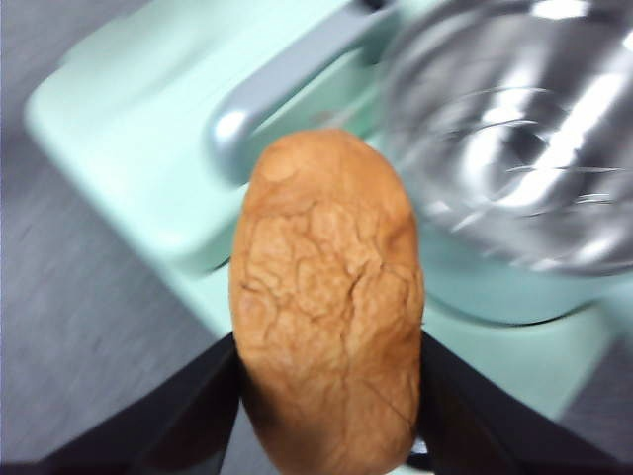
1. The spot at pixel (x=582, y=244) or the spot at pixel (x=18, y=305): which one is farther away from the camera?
It's the spot at pixel (x=18, y=305).
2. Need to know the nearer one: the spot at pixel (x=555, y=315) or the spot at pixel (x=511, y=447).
It looks like the spot at pixel (x=511, y=447) is nearer.
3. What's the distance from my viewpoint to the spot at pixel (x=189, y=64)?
Estimated at 27.9 cm.
